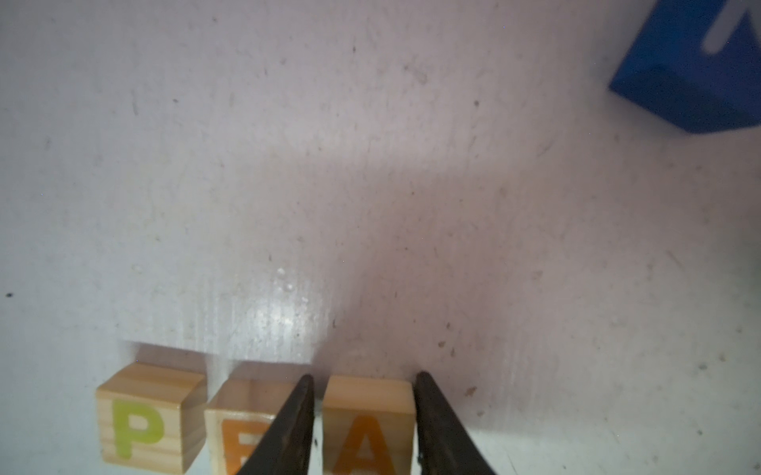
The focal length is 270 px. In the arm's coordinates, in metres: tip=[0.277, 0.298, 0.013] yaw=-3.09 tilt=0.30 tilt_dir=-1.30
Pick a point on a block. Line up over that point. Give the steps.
Block: at (368, 408)
Where the gripper would land: (370, 389)
Error right in the image: about 0.001 m
Error up in the image: about 0.003 m
Image right, in the arm's axes = (cos(yaw), sin(yaw)) = (cos(-3.09), sin(-3.09)) = (-0.999, -0.052)
Image up, in the arm's axes = (-sin(yaw), cos(yaw)) = (0.052, -0.999)
Move = error right * image right + error up * image up = 0.001 * (-0.999, -0.052) + 0.003 * (0.052, -0.999) = (-0.001, -0.003) m
Goal = tip + move = (0.277, 0.298) + (-0.001, -0.003) = (0.276, 0.295) m
Length of the move = sqrt((-0.001)^2 + (-0.003)^2) = 0.003 m
Lined up to begin with (within 0.02 m)? 0.003 < 0.02, so yes
